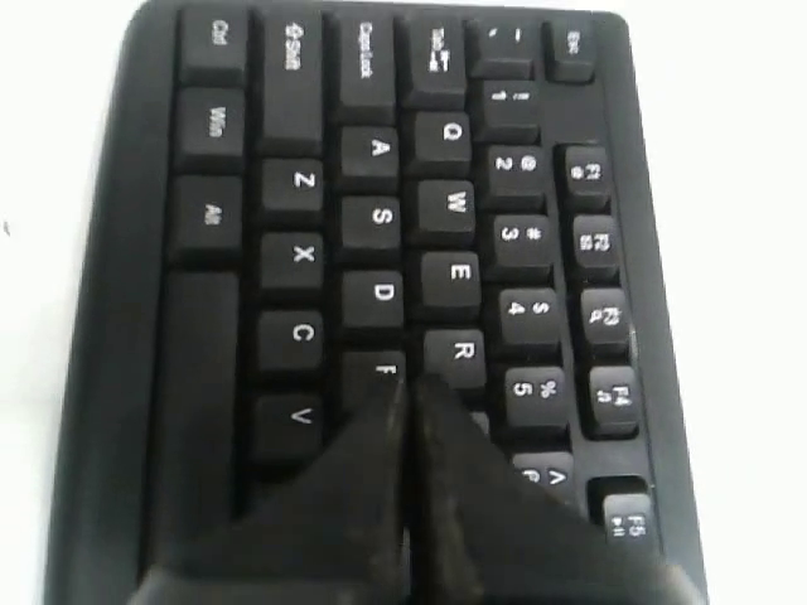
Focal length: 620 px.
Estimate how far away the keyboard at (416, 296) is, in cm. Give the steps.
Actual size ≈ 14.3 cm
Endpoints: (80, 303), (663, 291)
Size in the image = √((663 - 80)² + (303 - 291)²) = 583 px
Depth = focal length × actual size / size in the image = 620 × 14.3 / 583 = 15.2 cm
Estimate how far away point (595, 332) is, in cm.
15.1
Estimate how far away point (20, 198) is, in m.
0.162
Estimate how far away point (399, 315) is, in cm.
14.7
